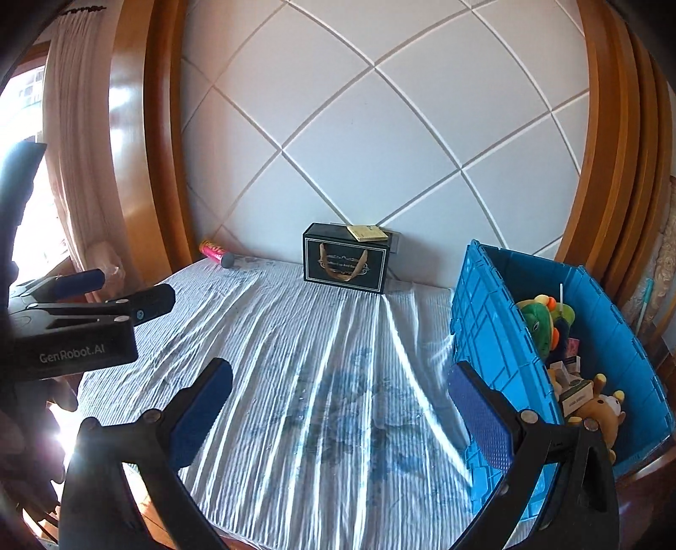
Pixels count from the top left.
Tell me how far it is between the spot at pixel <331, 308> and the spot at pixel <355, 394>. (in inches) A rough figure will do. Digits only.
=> 12
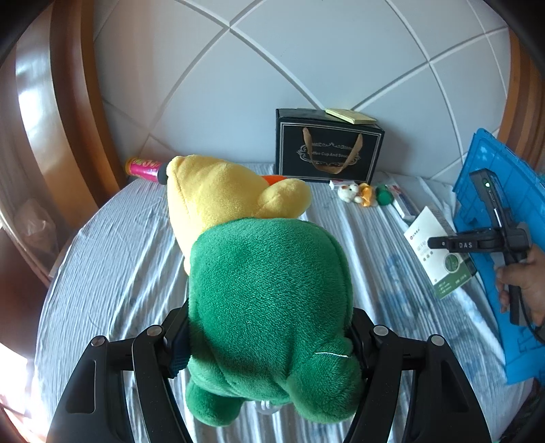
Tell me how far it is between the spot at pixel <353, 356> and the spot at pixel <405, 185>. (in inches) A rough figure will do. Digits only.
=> 27
